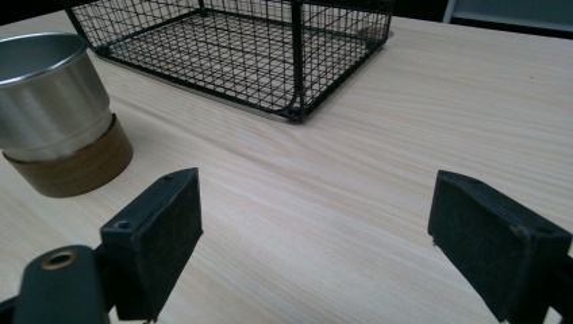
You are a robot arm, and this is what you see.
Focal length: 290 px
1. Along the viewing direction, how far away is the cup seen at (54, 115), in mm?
roughly 164 millimeters
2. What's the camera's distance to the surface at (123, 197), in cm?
roughly 19.6 centimeters
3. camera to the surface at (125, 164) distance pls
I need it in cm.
roughly 21.6 centimeters
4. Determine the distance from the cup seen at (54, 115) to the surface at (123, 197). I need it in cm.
roughly 6.3 centimeters
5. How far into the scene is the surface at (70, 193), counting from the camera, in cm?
roughly 19.6 centimeters
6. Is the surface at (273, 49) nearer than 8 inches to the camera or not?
no
